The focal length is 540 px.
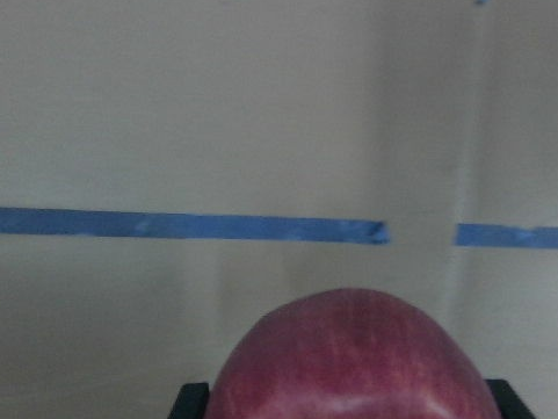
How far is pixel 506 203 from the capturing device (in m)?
0.233

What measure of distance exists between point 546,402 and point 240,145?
0.185 meters

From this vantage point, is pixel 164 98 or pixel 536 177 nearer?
pixel 164 98

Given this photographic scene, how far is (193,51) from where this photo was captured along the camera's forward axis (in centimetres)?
20.6

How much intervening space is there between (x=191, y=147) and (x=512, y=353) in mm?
169

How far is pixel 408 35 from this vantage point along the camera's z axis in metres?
0.219

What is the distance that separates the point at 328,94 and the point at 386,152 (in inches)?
1.34

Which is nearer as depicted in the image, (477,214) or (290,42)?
(290,42)

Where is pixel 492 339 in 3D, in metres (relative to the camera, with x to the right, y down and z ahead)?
(0.096, 0.059, 0.239)

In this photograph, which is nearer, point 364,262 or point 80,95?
point 80,95

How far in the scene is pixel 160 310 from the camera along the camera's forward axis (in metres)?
0.214

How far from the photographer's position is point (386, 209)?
0.225m

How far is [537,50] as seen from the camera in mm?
228

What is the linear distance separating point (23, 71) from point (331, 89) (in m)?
0.115

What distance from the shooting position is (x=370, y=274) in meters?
0.226

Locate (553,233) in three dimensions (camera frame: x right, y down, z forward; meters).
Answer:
(0.124, 0.011, 0.238)

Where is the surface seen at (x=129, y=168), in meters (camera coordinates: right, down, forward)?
(-0.057, -0.015, 0.207)

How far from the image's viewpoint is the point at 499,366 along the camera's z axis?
0.241m

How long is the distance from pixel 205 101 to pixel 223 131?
13mm

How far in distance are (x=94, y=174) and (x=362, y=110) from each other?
0.353ft

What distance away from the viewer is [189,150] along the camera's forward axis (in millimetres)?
210
